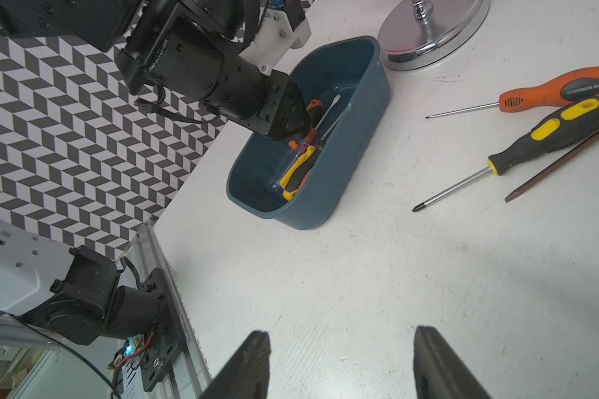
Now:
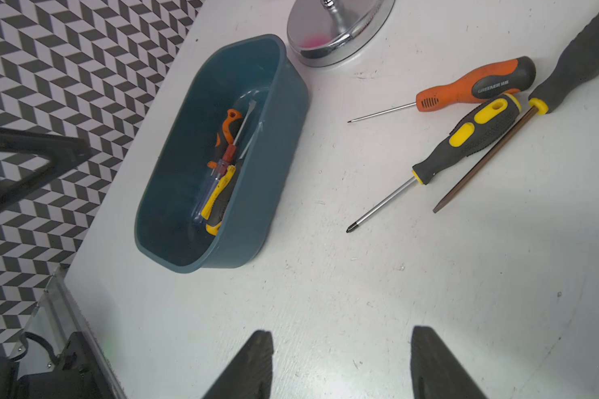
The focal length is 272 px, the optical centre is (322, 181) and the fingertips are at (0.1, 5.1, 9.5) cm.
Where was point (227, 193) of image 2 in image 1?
[306, 167]
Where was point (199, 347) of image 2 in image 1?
[260, 293]
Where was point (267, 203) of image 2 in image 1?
[340, 179]
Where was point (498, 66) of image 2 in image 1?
[592, 69]
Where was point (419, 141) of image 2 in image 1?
[497, 138]
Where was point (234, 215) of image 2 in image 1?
[311, 183]
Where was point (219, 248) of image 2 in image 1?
[294, 208]
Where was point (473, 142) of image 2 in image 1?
[557, 137]
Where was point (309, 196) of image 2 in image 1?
[379, 178]
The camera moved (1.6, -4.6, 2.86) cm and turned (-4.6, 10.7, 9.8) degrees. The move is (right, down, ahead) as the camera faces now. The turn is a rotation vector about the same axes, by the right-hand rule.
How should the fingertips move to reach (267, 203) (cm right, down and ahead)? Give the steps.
In image 1: (340, 179)
Lens distortion: small
Without the rotation = (340, 179) rotated by (4.6, -10.7, -9.8) degrees = (287, 158)
Parallax in y = 158 - 203 = -45 px
Pixels from centre = 158 - 181 = -23 px
Depth = (focal length × move down - pixels from centre × move ahead) / parallax = (272 × (-4.6) - (-23) × 2.86) / (-45) = (-1251.2 - (-65.78)) / (-45) = -1185.42 / (-45) = 26.3 cm
Right of the camera = (x - centre x) × depth / focal length = (267 - 322) × 26.3 / 272 = -5.3 cm
Down from the camera = (y - centre y) × depth / focal length = (203 - 181) × 26.3 / 272 = 2.1 cm
Offset = (right, down, depth) - fingertips = (-5.3, 2.1, 26.3) - (0.1, 5.1, 9.5) = (-5.4, -3.0, 16.8) cm
Between the fingers? no
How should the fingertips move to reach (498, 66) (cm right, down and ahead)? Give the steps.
In image 1: (592, 69)
Lens distortion: small
Without the rotation = (592, 69) rotated by (4.6, -10.7, -9.8) degrees = (493, 24)
Parallax in y = 24 - 66 = -42 px
Pixels from centre = 24 - 181 = -157 px
Depth = (focal length × move down - pixels from centre × move ahead) / parallax = (272 × (-4.6) - (-157) × 2.86) / (-42) = (-1251.2 - (-449.02)) / (-42) = -802.18 / (-42) = 19.1 cm
Right of the camera ≈ 12.3 cm
Down from the camera ≈ -7.6 cm
Offset = (right, down, depth) - fingertips = (12.3, -7.6, 19.1) - (0.1, 5.1, 9.5) = (12.2, -12.7, 9.6) cm
Between the fingers? no
